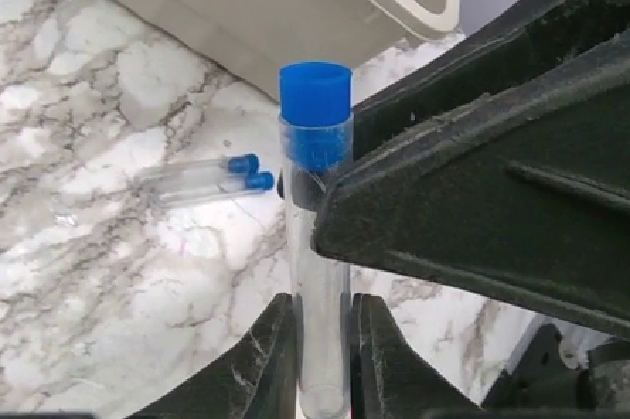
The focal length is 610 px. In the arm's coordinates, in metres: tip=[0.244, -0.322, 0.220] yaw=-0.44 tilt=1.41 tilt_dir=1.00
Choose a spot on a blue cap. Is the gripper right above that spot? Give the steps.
Blue cap: pixel (315, 82)
Spot straight below the gripper: (329, 308)
Offset right in the image ≈ -0.039 m
Offset up in the image ≈ 0.017 m
Image right, in the arm's axes = (cos(yaw), sin(yaw)) = (cos(-0.44), sin(-0.44)) = (0.905, -0.426)
Image up, in the arm's axes = (-sin(yaw), cos(yaw)) = (0.426, 0.905)
Move = offset right × image right + offset up × image up = -0.039 × (0.905, -0.426) + 0.017 × (0.426, 0.905) = (-0.028, 0.032) m
Target = tip + move = (0.244, -0.322) + (-0.028, 0.032) = (0.216, -0.290) m
Length of the move = √((-0.028)² + 0.032²) = 0.043 m
Lined up (within 0.02 m)? 0.043 ≥ 0.02, so no
